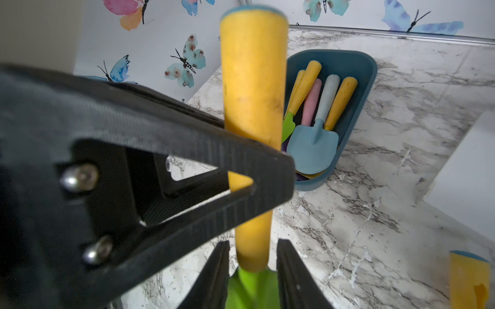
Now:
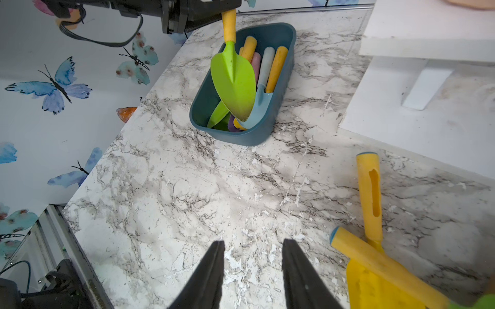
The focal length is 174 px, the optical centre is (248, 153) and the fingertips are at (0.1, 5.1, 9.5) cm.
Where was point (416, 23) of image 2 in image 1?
out of view
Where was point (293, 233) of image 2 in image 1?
out of view
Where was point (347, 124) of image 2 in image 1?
[436, 200]
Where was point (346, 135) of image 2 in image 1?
[429, 211]
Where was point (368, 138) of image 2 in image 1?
[466, 227]
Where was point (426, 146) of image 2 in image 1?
out of view
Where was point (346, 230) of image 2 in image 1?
out of view
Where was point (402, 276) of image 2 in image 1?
out of view
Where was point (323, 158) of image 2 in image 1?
[393, 233]
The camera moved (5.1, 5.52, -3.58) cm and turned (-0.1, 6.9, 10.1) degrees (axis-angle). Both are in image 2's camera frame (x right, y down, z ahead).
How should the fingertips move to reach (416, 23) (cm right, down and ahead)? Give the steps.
In image 1: out of view, so can't triangulate
Depth by eye ~ 13.0 cm
Right of the camera ~ 12.6 cm
Down from the camera ~ -9.1 cm
From the fingertips = (right, down, depth) - fingertips = (12.6, -9.1, 13.0) - (0.1, 5.1, 9.5) = (12.5, -14.2, 3.5) cm
Between the fingers? no
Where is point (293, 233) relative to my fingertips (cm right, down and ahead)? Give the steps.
In image 1: out of view, so can't triangulate
Depth by eye ~ 25.0 cm
Right of the camera ~ 6.5 cm
Down from the camera ~ 10.8 cm
From the fingertips = (right, down, depth) - fingertips = (6.5, 10.8, 25.0) - (0.1, 5.1, 9.5) = (6.4, 5.7, 15.5) cm
Between the fingers? no
